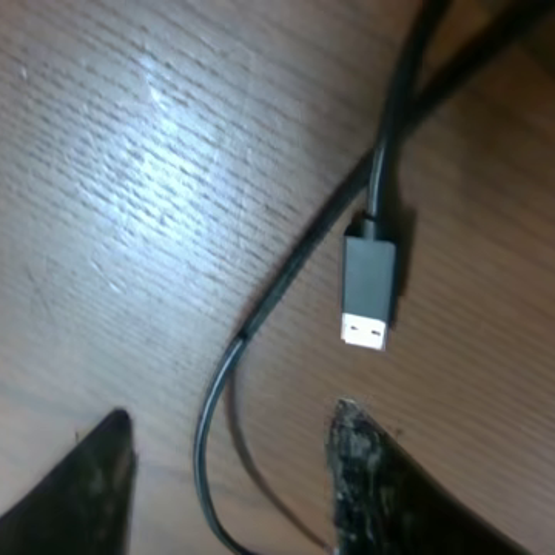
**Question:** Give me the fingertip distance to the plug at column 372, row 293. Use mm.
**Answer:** 71

